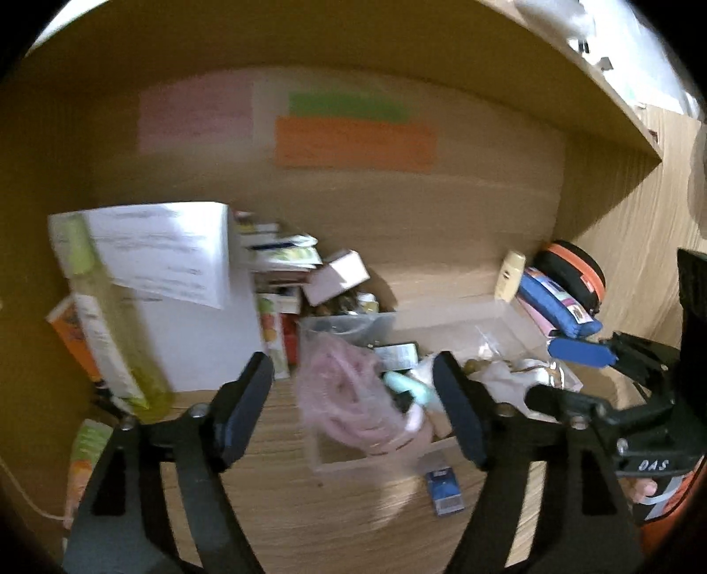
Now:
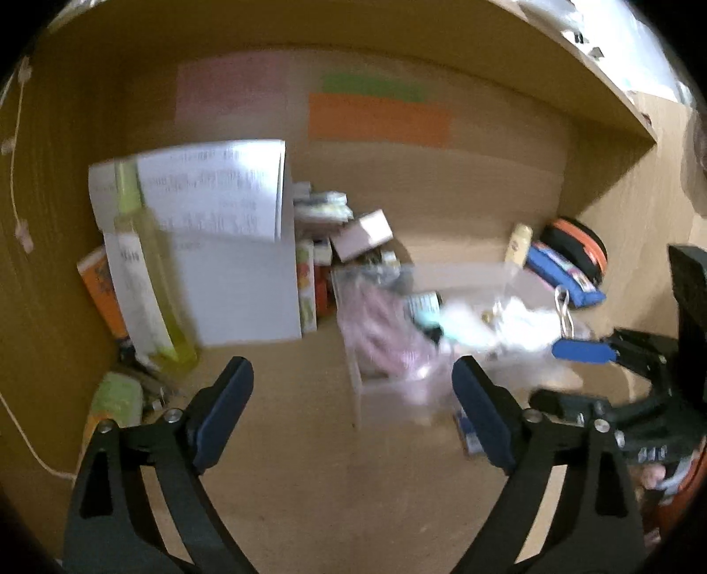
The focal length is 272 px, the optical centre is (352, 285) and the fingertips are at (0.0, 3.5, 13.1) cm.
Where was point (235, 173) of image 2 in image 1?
[175, 236]
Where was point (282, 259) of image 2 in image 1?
[242, 313]
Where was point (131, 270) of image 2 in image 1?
[92, 327]
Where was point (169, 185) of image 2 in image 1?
[117, 244]
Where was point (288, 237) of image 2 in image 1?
[243, 295]
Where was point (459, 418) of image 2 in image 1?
[430, 480]
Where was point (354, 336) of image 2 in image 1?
[313, 410]
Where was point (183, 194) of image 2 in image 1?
[130, 255]
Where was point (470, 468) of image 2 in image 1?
[439, 530]
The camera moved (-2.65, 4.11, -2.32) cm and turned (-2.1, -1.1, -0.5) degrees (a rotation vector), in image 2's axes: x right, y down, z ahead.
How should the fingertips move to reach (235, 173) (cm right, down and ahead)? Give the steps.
In image 1: (175, 236)
Lens distortion: too large to triangulate
Estimated depth ~ 16.7 cm
Right of the camera ~ -8.3 cm
Down from the camera ~ -7.9 cm
Offset = (right, down, depth) - fingertips = (-8.3, -7.9, 16.7) - (0.0, 3.5, 13.1) = (-8.3, -11.4, 3.6) cm
If I closed now, would that point be between the fingertips? no
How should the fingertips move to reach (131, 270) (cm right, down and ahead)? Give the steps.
In image 1: (92, 327)
Lens distortion: too large to triangulate
Estimated depth ~ 17.5 cm
Right of the camera ~ -18.9 cm
Down from the camera ~ -1.3 cm
Offset = (right, down, depth) - fingertips = (-18.9, -1.3, 17.5) - (0.0, 3.5, 13.1) = (-18.9, -4.8, 4.4) cm
If I closed now, would that point be between the fingertips? no
